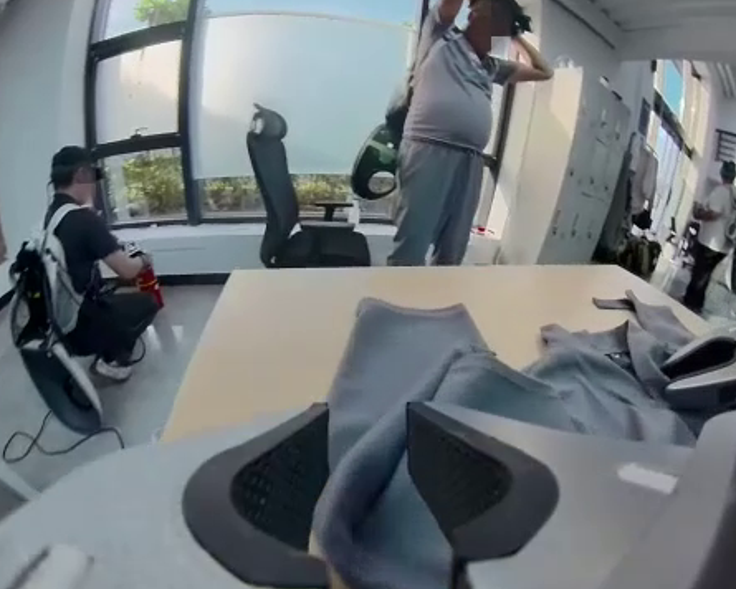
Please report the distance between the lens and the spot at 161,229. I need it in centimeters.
152.8 cm

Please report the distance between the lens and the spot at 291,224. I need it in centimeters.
120.6 cm

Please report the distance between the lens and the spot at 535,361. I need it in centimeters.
23.4 cm

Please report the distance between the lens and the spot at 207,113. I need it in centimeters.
131.4 cm

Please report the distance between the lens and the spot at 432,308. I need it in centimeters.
30.7 cm

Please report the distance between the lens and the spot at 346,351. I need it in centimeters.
22.5 cm

